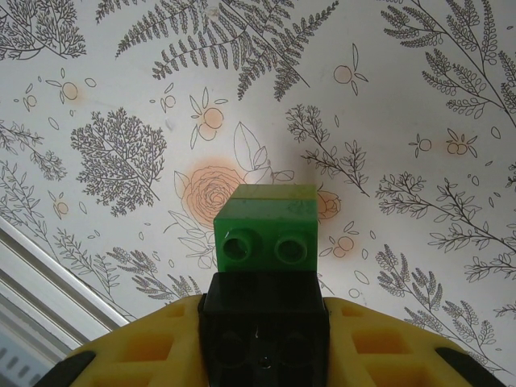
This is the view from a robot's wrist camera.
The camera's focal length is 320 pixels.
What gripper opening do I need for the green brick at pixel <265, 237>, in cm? 3.1 centimetres or so.
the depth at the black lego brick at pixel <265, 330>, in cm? About 7.6 centimetres.
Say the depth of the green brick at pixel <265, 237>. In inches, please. Somewhere near 3.7 inches.
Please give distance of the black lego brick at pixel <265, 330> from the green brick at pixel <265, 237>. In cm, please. The distance is about 2.8 centimetres.
